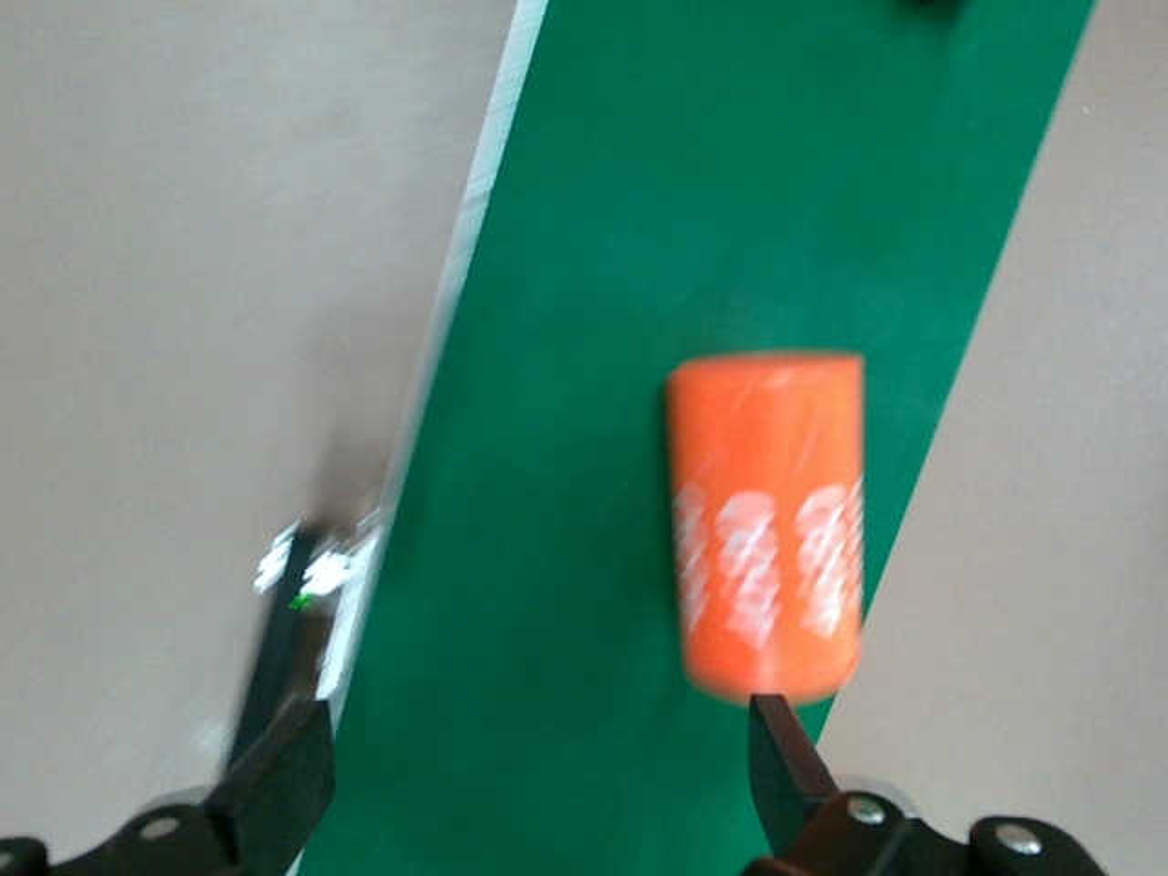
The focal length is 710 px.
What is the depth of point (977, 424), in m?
0.303
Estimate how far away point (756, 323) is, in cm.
19.1
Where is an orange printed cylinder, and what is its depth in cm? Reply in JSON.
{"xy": [767, 530], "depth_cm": 17.3}
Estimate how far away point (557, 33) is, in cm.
16.6
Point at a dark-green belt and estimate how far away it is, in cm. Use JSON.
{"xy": [730, 219], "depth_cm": 18.5}
